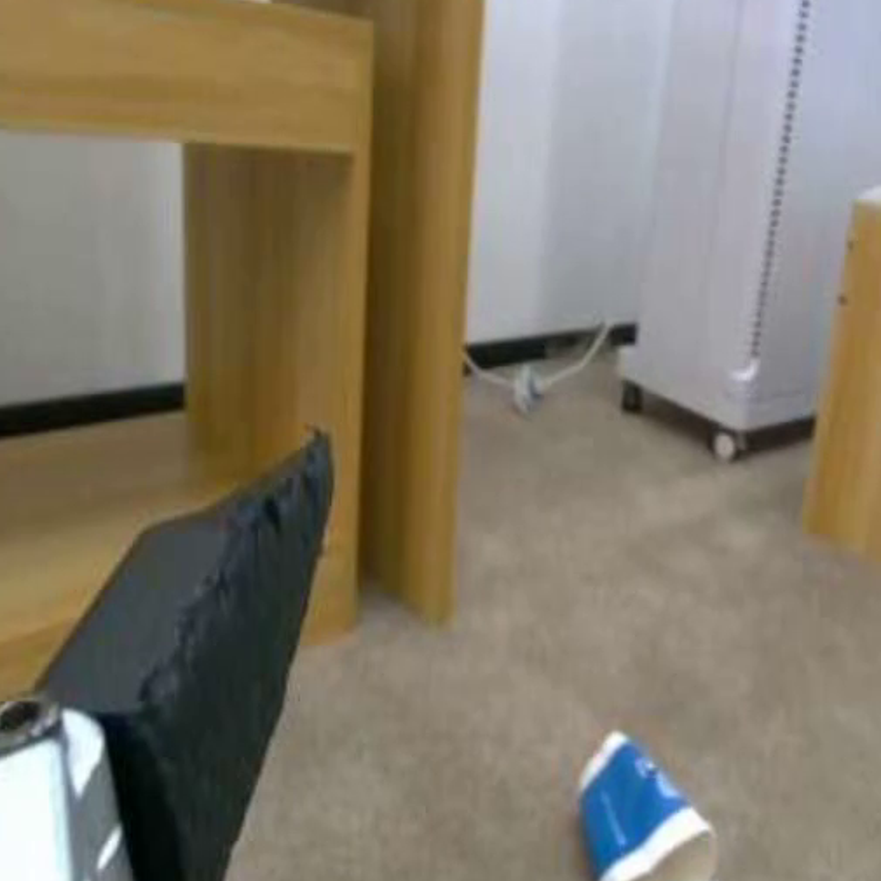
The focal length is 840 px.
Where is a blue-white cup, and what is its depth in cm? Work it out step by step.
Pixel: (642, 831)
Edge pixels: (582, 840), (697, 811)
Apparent span = √((697 − 582)² + (840 − 811)²) = 119 px
Actual span ≈ 9.5 cm
Distance = focal length × actual span / apparent span = 840 × 9.5 / 119 = 67.1 cm
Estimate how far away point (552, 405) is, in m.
1.650
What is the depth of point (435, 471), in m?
0.897
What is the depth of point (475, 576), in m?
1.048
